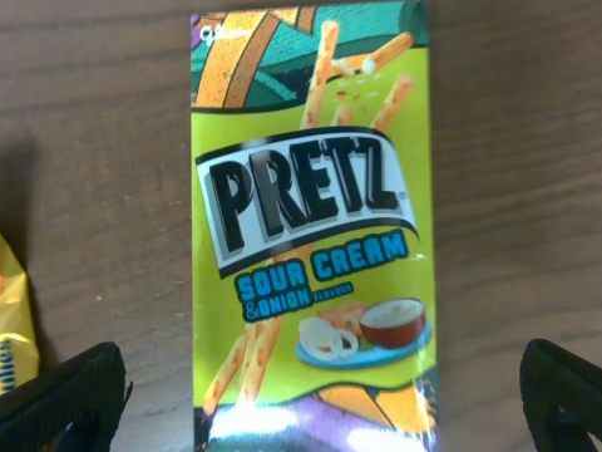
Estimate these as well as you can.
In this image, which is closer: the spot at pixel <220, 349> or the spot at pixel <174, 393>?
=> The spot at pixel <220, 349> is nearer.
What's the length of the vector from the spot at pixel <429, 343> to the spot at pixel <220, 349>? Report lengths in centimetres.
=> Around 6.2 centimetres, point to point.
What distance separates the spot at pixel <146, 78> from the camera? Report lengths in centimetres.
=> Around 16.3 centimetres.
Of the spot at pixel <562, 354> and the spot at pixel <315, 183>, which one is farther from the camera?
=> That would be the spot at pixel <315, 183>.
What's the 3D distance the spot at pixel <315, 183> to the spot at pixel <315, 432>? Report lengths in centimetres.
=> Estimated: 7.3 centimetres.
How far does the spot at pixel <315, 432> lie from the point of view of this shot? Report lengths in centimetres.
=> Depth: 11.8 centimetres.
